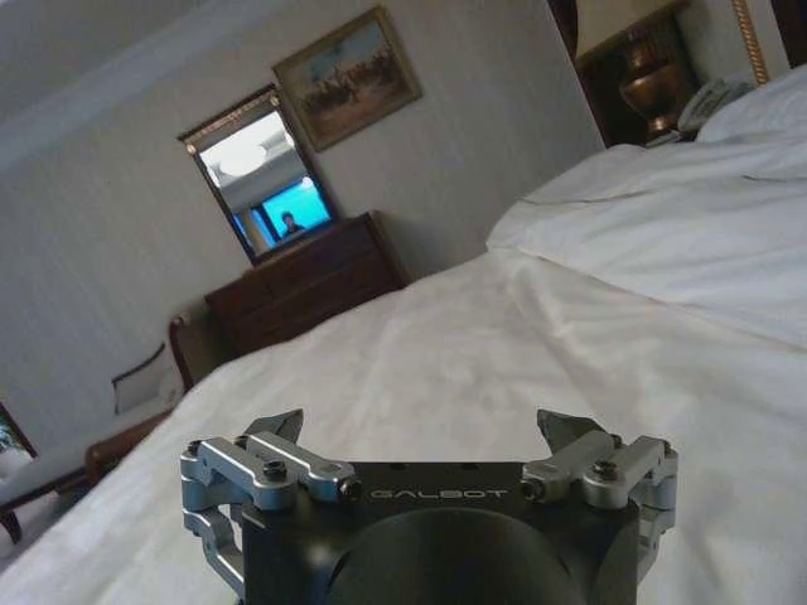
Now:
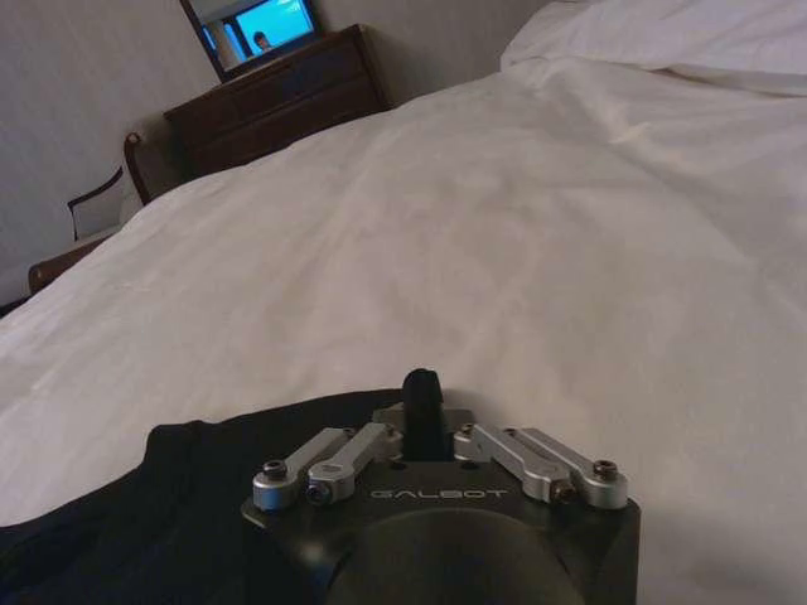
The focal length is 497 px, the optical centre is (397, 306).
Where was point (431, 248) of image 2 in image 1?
[426, 432]
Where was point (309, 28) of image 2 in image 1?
[327, 215]
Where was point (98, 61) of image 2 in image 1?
[150, 258]
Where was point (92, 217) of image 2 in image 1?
[134, 391]
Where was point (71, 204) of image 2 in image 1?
[114, 381]
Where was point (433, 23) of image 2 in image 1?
[432, 203]
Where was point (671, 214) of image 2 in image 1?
[574, 403]
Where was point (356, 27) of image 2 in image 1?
[367, 215]
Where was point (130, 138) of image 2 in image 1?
[174, 320]
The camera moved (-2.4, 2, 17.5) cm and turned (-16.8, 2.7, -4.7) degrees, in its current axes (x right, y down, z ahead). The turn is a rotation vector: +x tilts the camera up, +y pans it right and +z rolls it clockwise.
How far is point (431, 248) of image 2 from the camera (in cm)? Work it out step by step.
Same point in image 1: (426, 432)
Lens distortion: small
With the camera's turn undone = (426, 432) rotated by (16.8, -2.7, 4.7) degrees = (398, 285)
Shift in y = 285 - 248 = 37 px
Pixels from centre = 285 - 306 = -21 px
Depth = (focal length * move down - pixels from centre * move ahead) / shift = (497 * 2 - (-21) * 17.5) / 37 = (994 - (-367.5)) / 37 = 1361.5 / 37 = 36.8 cm
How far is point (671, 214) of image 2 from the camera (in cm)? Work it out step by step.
Same point in image 1: (574, 403)
Lens distortion: small
With the camera's turn undone = (574, 403) rotated by (16.8, -2.7, 4.7) degrees = (543, 268)
Shift in x = 543 - 671 = -128 px
Pixels from centre = 543 - 397 = 146 px
Depth = (focal length * move right - pixels from centre * move ahead) / shift = (497 * (-2.4) - 146 * 17.5) / (-128) = (-1192.8 - 2555) / (-128) = -3747.8 / (-128) = 29.3 cm
